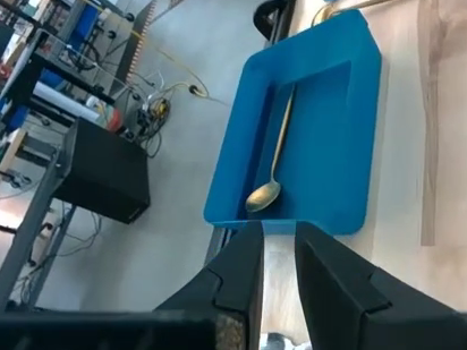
1. Check whether the spoon at x=266, y=193 sits less than 10cm away from the jaw tips. (yes/no)
No
2. Distance between end-effector fingertips and the blue rectangular bin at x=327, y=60, in centimeters?
Around 42.7cm to the blue rectangular bin.
